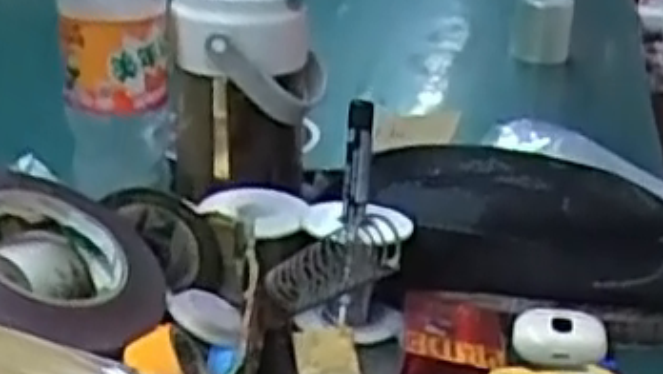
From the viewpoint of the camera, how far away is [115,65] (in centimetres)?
67.1

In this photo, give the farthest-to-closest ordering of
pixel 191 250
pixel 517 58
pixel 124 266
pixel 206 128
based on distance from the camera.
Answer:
pixel 517 58 → pixel 206 128 → pixel 191 250 → pixel 124 266

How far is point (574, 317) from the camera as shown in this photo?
25.59 inches

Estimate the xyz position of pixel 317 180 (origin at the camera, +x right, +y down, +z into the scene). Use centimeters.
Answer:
(-1.0, -0.5, 83.4)

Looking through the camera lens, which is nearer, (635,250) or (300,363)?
(300,363)

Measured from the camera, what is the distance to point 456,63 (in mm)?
1158

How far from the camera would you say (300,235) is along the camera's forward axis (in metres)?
0.67

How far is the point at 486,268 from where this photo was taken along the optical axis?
0.70 meters

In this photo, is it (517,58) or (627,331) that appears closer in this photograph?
(627,331)

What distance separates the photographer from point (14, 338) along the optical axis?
347 millimetres

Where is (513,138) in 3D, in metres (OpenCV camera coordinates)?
(0.138, -0.037, 0.872)

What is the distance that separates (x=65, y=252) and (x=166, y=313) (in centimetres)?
7.2

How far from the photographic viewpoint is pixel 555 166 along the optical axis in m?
0.73

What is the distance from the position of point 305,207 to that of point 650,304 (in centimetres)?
21.4

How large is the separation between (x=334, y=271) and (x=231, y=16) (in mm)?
172

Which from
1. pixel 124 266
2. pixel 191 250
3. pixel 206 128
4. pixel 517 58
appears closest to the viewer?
pixel 124 266

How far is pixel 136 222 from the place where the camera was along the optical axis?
660 mm

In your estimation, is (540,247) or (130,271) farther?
(540,247)

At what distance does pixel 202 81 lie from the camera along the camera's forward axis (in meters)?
0.71

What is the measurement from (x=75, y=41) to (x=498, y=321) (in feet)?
0.96

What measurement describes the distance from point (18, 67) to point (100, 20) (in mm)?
864

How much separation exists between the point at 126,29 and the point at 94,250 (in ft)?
0.42

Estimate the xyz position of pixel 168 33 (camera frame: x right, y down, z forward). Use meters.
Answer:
(-0.093, -0.088, 0.682)
